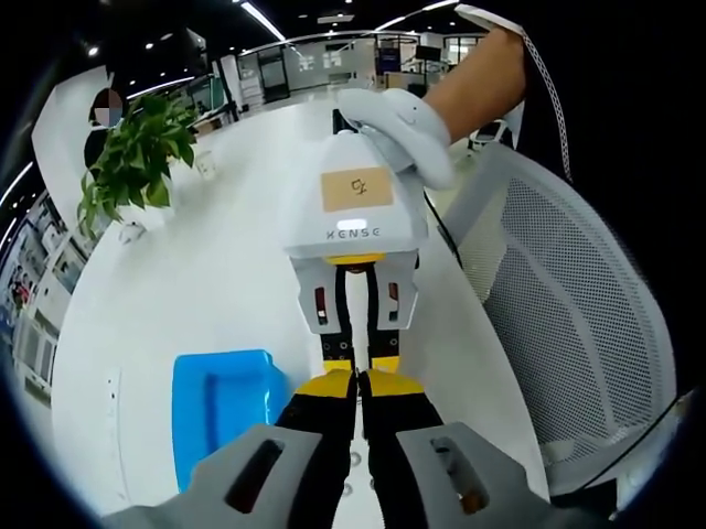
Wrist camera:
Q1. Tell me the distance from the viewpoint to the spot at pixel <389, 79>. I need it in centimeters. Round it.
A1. 387 cm.

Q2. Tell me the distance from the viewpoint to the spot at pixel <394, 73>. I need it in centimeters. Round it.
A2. 371 cm.

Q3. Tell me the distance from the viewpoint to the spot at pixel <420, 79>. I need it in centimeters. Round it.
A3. 362 cm.

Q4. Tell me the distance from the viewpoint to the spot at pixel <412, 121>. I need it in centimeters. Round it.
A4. 7 cm.

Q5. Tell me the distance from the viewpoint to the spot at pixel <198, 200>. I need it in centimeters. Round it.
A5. 50 cm.

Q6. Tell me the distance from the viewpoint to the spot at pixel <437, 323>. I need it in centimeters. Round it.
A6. 25 cm.

